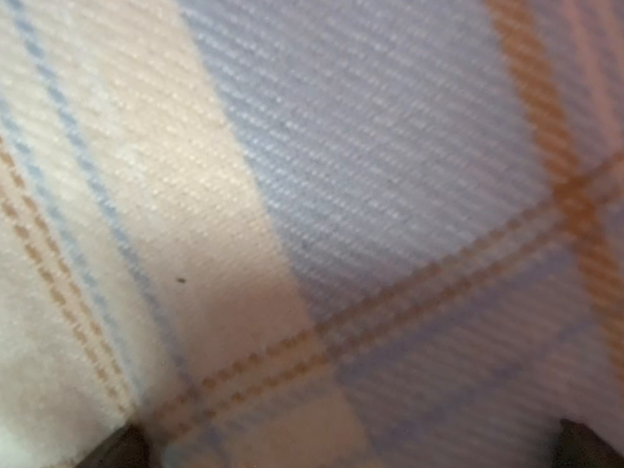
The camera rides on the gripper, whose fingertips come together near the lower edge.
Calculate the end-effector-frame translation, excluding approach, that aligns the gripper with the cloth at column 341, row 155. You'd go 0.2 cm left and 5.4 cm up.
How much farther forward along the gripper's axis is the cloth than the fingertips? 2.9 cm in the pointing direction.
